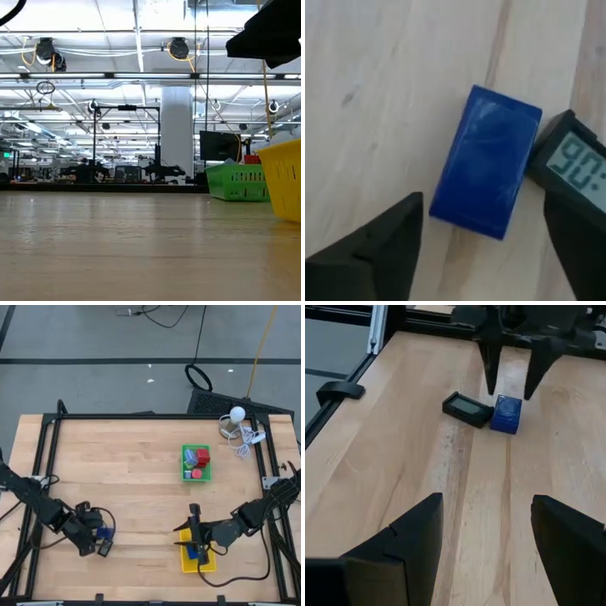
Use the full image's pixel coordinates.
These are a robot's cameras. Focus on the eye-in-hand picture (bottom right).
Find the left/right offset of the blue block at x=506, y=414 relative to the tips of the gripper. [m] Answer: Right: 0.049 m
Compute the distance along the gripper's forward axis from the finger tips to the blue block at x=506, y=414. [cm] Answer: ~25.2 cm
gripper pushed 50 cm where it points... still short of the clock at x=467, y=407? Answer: No
